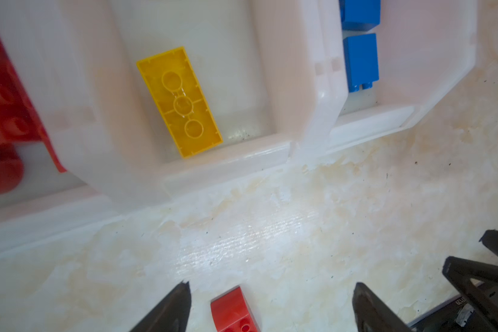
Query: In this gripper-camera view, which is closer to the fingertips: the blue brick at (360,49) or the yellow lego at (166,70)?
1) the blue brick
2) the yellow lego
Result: 2
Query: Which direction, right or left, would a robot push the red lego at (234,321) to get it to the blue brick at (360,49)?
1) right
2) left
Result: 1
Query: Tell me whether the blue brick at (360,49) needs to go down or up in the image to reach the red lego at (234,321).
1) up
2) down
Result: 2
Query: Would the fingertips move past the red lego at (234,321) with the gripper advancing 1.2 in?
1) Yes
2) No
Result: 2
